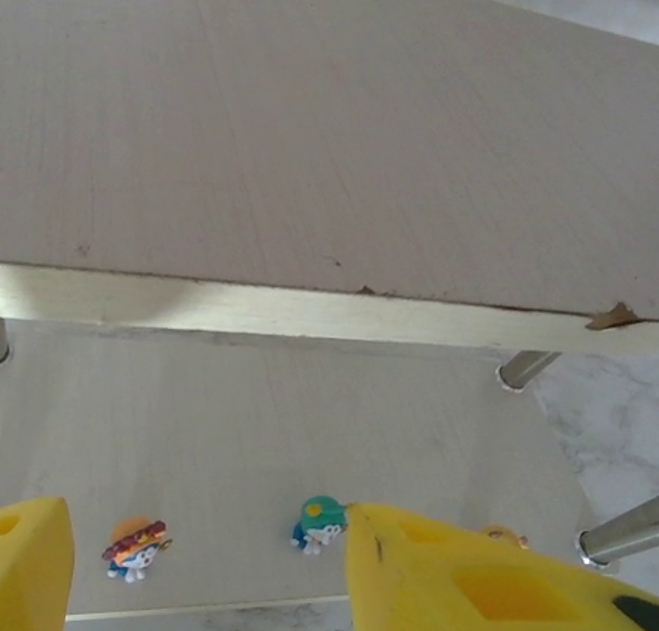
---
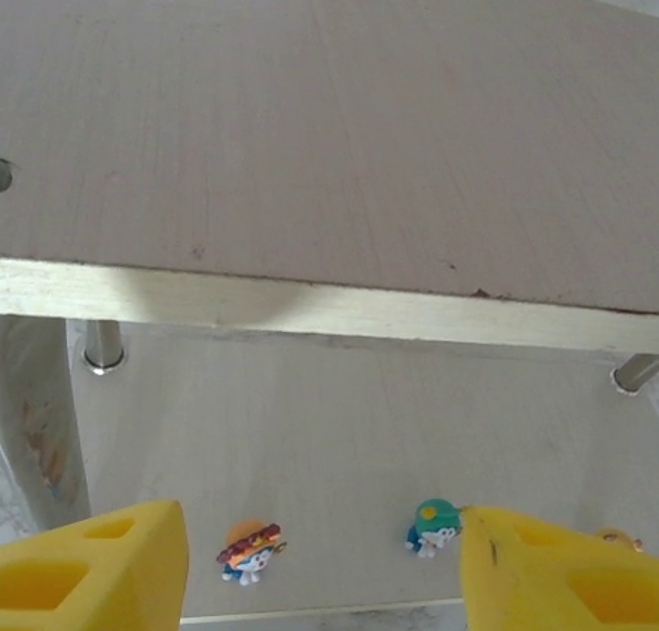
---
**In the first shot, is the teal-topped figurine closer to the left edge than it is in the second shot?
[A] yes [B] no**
A

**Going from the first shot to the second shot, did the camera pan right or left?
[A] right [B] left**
B

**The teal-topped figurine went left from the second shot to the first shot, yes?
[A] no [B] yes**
B

